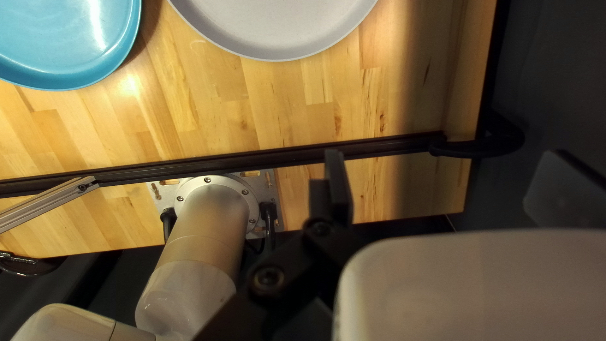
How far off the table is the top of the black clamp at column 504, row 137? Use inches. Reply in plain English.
Measured up from the table, the highest point of the black clamp at column 504, row 137 is at 2.1 inches.
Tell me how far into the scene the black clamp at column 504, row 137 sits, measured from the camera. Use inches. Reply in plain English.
The camera sees the black clamp at column 504, row 137 at a depth of 16.9 inches.
